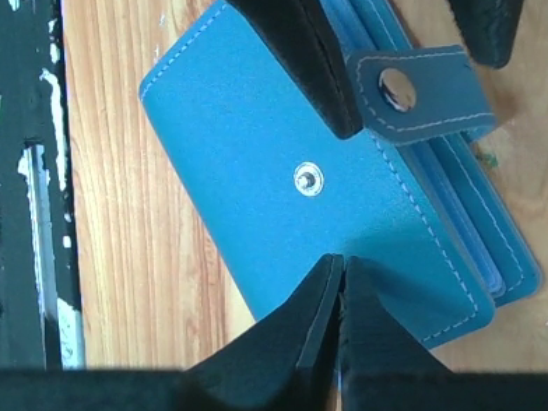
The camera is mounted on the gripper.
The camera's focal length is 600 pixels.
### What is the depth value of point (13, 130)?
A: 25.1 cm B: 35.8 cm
A

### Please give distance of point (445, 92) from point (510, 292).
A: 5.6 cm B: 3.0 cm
A

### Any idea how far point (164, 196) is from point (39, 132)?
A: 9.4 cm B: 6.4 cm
B

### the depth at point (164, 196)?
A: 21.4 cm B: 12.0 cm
A

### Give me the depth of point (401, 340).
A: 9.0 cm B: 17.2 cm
A

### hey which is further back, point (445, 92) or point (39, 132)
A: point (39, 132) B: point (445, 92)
A

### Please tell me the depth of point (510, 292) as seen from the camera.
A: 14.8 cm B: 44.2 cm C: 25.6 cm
A

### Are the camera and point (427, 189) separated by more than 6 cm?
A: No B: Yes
B

